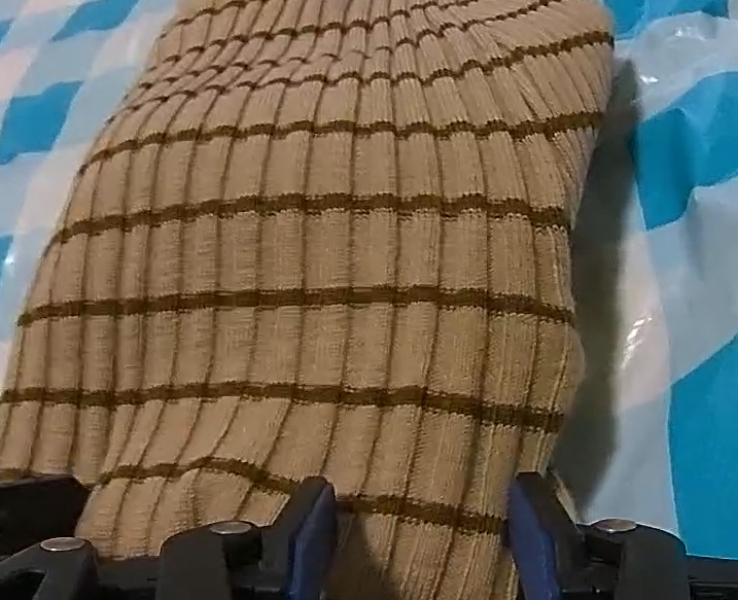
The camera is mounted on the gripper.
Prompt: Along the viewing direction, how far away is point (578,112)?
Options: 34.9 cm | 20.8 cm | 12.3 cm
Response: 20.8 cm

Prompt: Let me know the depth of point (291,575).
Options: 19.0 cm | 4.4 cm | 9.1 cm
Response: 9.1 cm

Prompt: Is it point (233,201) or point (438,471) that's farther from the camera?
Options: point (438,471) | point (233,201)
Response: point (233,201)

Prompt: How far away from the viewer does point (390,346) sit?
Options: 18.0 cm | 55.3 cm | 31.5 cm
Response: 18.0 cm

